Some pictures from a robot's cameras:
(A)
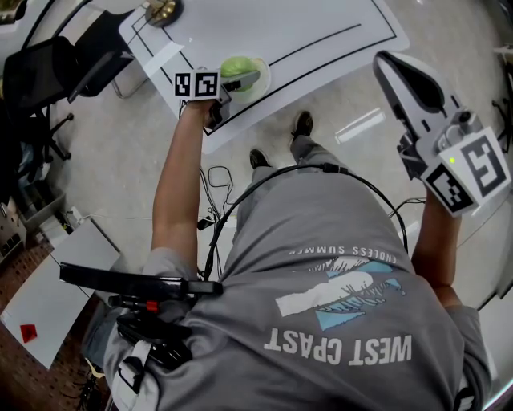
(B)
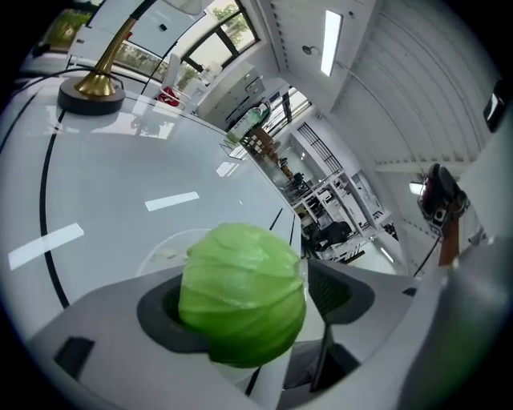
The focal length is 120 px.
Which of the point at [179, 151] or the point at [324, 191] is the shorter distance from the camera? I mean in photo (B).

The point at [179, 151].

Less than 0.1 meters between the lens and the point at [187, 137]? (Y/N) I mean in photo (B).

N.

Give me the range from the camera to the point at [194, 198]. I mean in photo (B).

0.17 meters.

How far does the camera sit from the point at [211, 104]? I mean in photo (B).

2.01 meters.

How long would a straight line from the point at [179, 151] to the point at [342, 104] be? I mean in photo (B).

3.43 meters.

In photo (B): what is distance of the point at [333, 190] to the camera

2.54 meters.

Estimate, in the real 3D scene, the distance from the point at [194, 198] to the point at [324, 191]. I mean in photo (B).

2.95 meters.

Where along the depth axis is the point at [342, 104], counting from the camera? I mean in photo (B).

1.92 meters.

